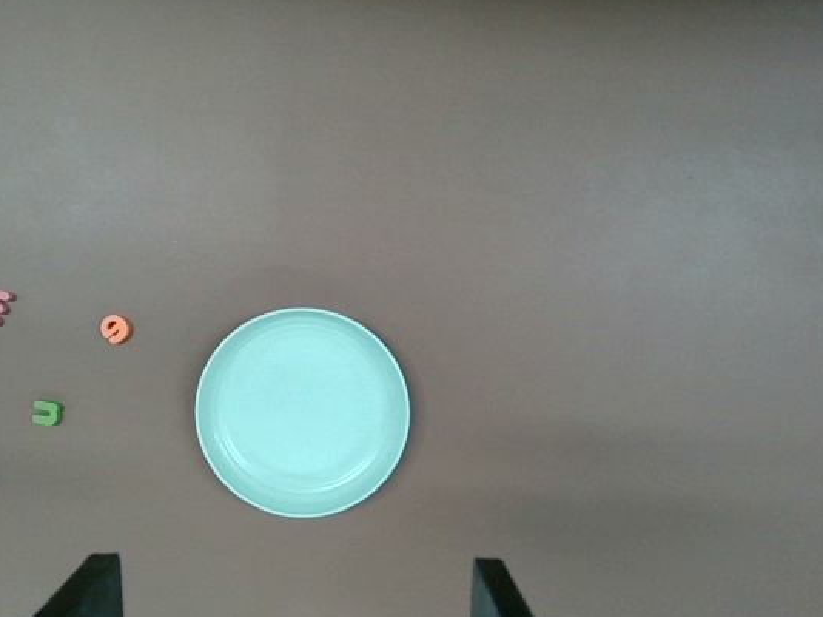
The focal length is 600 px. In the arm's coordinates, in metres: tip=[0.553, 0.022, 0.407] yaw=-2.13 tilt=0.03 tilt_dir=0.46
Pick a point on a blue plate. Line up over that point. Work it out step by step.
Blue plate: at (301, 412)
Spot straight below the gripper: (336, 374)
Error right in the picture ≈ -0.034 m
Error up in the picture ≈ -0.036 m
Picture right, in the arm's axes = (cos(yaw), sin(yaw)) = (cos(-2.13), sin(-2.13)) = (-0.531, -0.848)
Picture up, in the arm's axes = (-sin(yaw), cos(yaw)) = (0.848, -0.531)
Move = error right · picture right + error up · picture up = -0.034 · (-0.531, -0.848) + (-0.036) · (0.848, -0.531) = (-0.012, 0.048) m
Goal = tip + move = (0.553, 0.022) + (-0.012, 0.048) = (0.541, 0.070) m
Distance to move = √((-0.012)² + 0.048²) = 0.049 m
Already lined up (within 0.02 m)? 0.049 ≥ 0.02, so no
